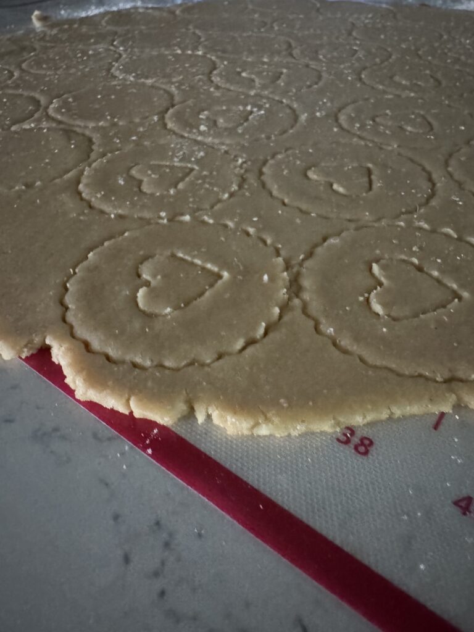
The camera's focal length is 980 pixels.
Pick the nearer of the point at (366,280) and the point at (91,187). The point at (366,280)
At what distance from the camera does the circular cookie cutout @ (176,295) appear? 25.7 cm
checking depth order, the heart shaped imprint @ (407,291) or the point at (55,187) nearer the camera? The heart shaped imprint @ (407,291)
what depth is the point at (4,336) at 24.8 cm
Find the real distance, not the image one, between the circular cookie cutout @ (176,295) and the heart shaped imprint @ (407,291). 6.1 cm
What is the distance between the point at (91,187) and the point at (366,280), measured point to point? 9.6 cm
